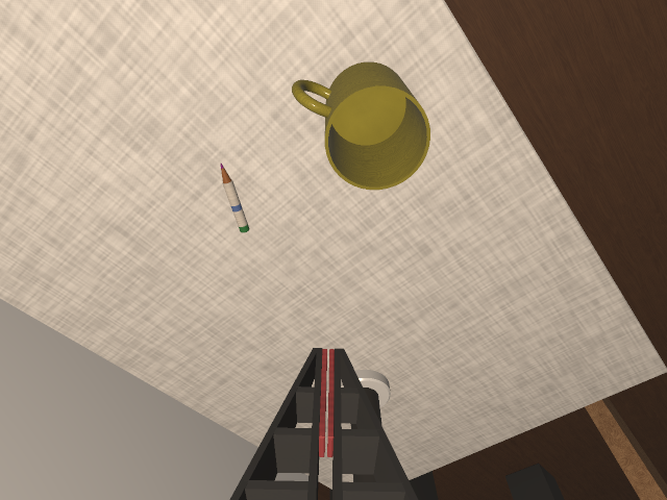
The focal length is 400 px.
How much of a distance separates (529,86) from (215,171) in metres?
1.13

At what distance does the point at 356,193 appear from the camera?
1.616 ft

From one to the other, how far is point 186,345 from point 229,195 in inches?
11.28

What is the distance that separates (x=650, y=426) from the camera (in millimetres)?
2211

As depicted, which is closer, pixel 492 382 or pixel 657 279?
pixel 492 382

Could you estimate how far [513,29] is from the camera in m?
1.14

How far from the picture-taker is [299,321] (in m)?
0.61

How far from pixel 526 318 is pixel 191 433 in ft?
2.29

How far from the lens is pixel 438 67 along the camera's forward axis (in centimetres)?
41.5

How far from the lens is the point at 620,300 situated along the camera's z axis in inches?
23.29

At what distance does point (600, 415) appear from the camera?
146.3cm

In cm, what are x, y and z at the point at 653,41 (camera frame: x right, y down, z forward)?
(92.2, -60.1, 116.4)

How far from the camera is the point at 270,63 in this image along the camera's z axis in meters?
0.41

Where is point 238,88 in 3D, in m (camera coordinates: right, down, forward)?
(-0.100, -0.170, 0.424)

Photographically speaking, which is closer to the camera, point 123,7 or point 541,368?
point 123,7

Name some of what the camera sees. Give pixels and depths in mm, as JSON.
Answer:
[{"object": "marker", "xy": [235, 201], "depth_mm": 484}, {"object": "mug", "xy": [369, 125], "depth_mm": 443}]

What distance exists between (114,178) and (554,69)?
1.25 metres

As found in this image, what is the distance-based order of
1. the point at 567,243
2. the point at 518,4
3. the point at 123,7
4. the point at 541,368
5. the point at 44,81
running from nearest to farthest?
the point at 123,7 → the point at 44,81 → the point at 567,243 → the point at 541,368 → the point at 518,4
